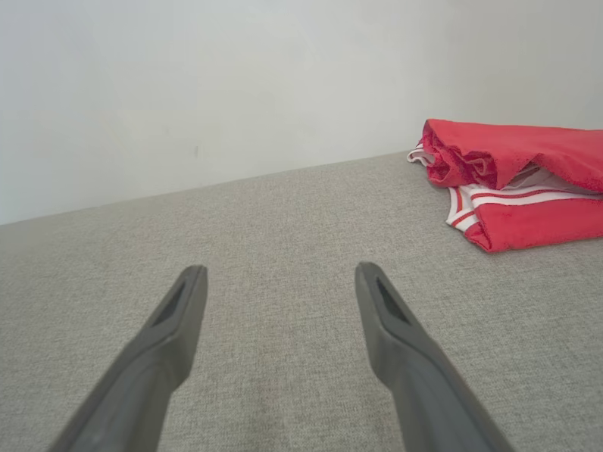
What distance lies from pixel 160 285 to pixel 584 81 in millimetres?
631

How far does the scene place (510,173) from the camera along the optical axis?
24.4 centimetres

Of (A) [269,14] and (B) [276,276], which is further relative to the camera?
(A) [269,14]

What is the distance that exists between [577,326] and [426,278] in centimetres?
7.6

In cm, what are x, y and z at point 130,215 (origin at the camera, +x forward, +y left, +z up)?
(36.7, 16.9, 1.0)

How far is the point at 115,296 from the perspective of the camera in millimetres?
243

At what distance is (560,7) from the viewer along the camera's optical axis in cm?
50.6

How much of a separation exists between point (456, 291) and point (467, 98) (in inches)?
17.10

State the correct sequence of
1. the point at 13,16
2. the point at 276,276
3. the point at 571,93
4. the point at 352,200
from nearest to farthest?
the point at 276,276 → the point at 352,200 → the point at 13,16 → the point at 571,93

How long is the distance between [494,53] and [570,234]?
392mm

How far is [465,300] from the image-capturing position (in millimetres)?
199

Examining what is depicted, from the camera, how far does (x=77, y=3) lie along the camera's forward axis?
1.572 feet

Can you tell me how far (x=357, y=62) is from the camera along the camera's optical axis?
52.5 centimetres

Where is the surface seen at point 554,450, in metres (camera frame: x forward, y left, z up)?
(0.132, -0.097, -0.085)

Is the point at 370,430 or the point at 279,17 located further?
the point at 279,17

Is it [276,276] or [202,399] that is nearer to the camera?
[202,399]

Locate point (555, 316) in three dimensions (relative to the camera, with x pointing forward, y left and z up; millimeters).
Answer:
(184, -129, -46)

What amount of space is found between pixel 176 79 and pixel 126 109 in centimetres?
8.5

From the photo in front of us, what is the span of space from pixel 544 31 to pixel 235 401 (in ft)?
1.98

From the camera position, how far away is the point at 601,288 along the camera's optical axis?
0.644ft

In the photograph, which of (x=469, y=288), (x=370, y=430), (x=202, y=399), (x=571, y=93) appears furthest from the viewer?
(x=571, y=93)

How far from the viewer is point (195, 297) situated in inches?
3.85

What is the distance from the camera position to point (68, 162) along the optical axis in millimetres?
566
